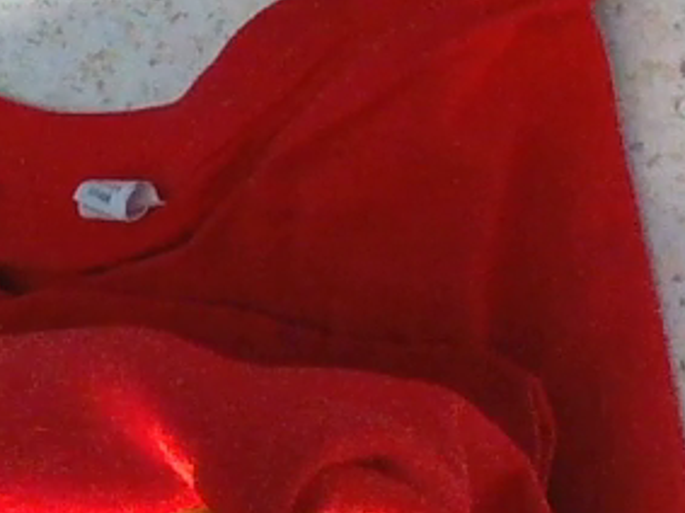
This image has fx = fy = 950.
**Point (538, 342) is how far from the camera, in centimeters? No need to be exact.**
Roughly 20 cm

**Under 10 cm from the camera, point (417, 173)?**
No

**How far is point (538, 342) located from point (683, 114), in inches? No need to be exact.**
Roughly 2 in

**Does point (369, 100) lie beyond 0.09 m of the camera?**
Yes

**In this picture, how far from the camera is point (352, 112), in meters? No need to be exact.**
Roughly 0.20 m

